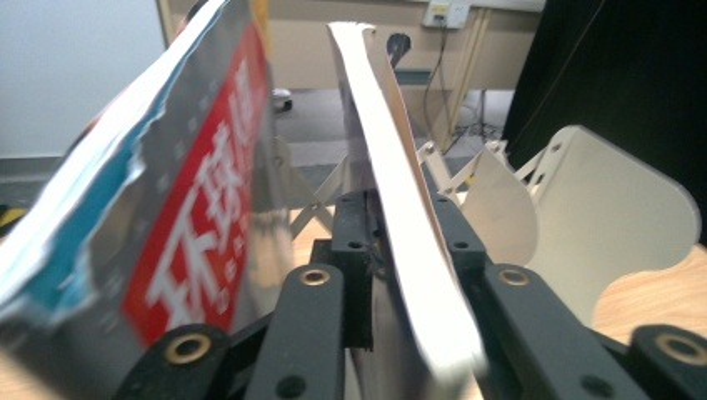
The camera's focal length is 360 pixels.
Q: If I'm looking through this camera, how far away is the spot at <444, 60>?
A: 153.2 cm or so.
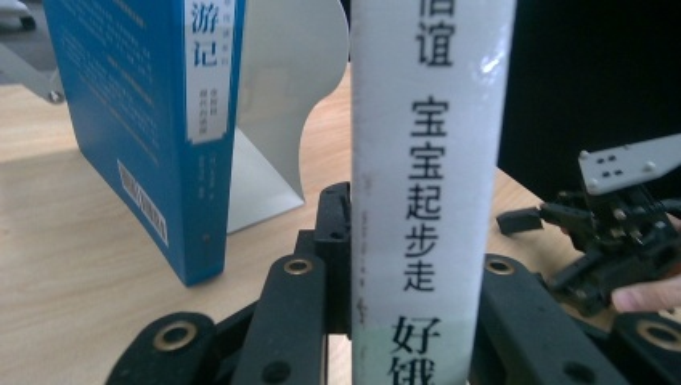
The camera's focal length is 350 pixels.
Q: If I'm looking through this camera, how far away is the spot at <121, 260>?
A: 23.5 cm or so.
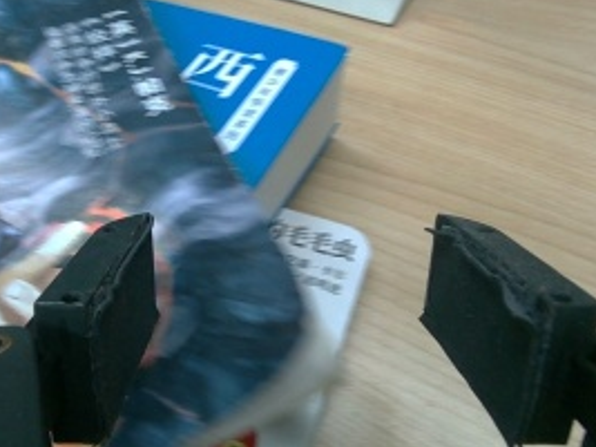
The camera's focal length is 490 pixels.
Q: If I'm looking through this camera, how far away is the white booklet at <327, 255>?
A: 16.4 cm or so.
